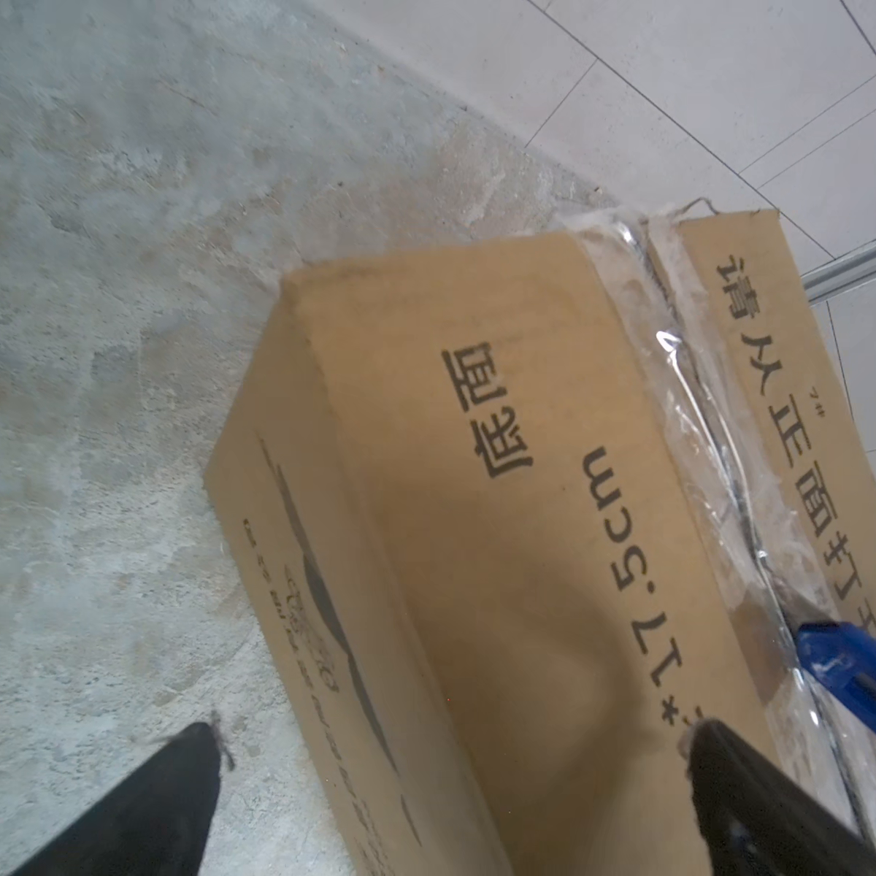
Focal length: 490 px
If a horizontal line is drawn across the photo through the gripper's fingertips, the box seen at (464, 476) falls above it.
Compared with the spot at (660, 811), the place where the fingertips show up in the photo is higher.
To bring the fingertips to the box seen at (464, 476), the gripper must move 3 millimeters to the right, 45 millimeters up and 20 millimeters forward.
